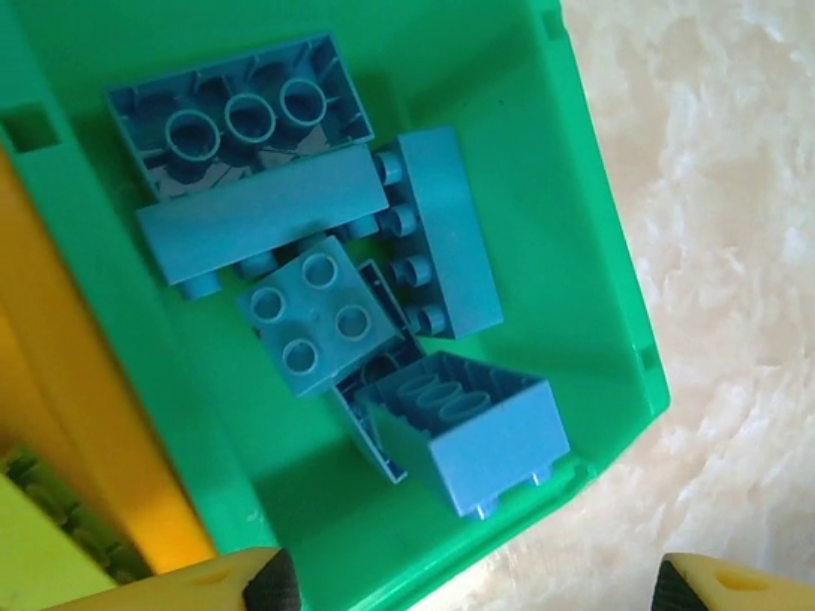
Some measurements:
Input: Give me a length estimate for the blue brick near [438, 247]. Roughly is fine. Answer in a sentence.
Output: Measured along its longest side, the blue brick near [438, 247] is about 62 mm.
Input: Where along the depth axis is the smaller blue lego near [321, 322], counting from the camera? Roughly is fine. Answer in a sentence.
Output: From the viewpoint of this photo, the smaller blue lego near [321, 322] is 153 mm away.
Input: Judging from the image, how far is the smaller blue lego near [321, 322] from the green bin near [271, 467]? Roughly is fine. Answer in a sentence.
Output: The estimated distance from the green bin near [271, 467] to the smaller blue lego near [321, 322] is 62 mm.
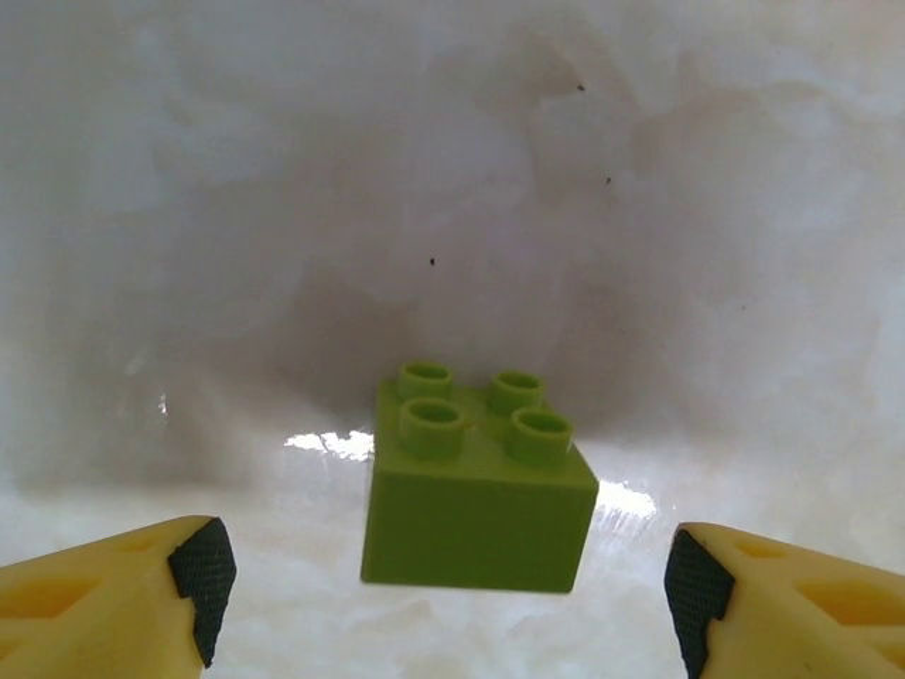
Input: Where along the depth axis is the green brick, counting from the camera? Roughly is fine. Answer in a sentence.
Output: From the viewpoint of this photo, the green brick is 75 mm away.
